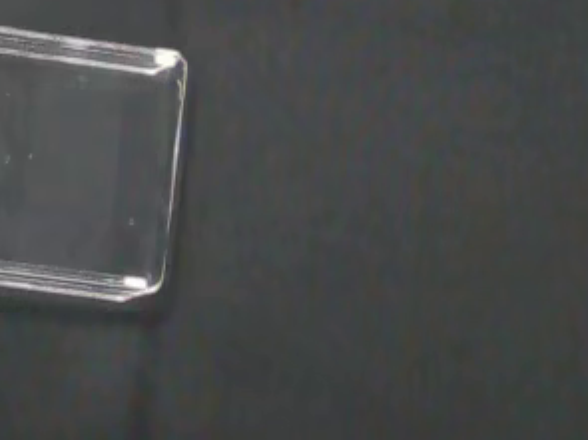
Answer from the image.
The distance from the camera to pixel (12, 233) comes out to 397 millimetres.
For pixel (204, 30) versus pixel (26, 303), closer to the camera is pixel (26, 303).
Going straight from pixel (162, 116) to pixel (26, 303) covers 86 millimetres.
Taking depth into account, pixel (204, 30) and pixel (12, 233) are 112 millimetres apart.
The estimated depth of pixel (455, 403) from the camera is 401 millimetres.
Pixel (162, 116) has a depth from the camera of 431 millimetres.
